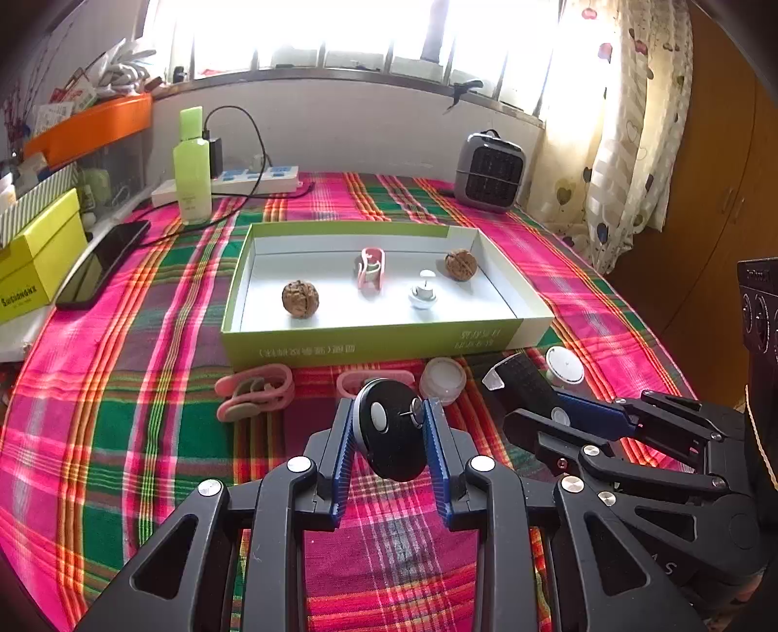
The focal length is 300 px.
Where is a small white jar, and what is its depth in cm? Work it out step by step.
Position in the image: (443, 379)
Edge pixels: (423, 370), (463, 389)
Size in the image = √((463 − 423)² + (389 − 370)²) = 44 px
Actual size ≈ 2.7 cm
Distance from the camera = focal length × actual size ÷ size in the image = 300 × 2.7 ÷ 44 = 18.4 cm
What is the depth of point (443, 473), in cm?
7.5
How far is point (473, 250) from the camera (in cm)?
32.3
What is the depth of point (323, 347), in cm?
17.6
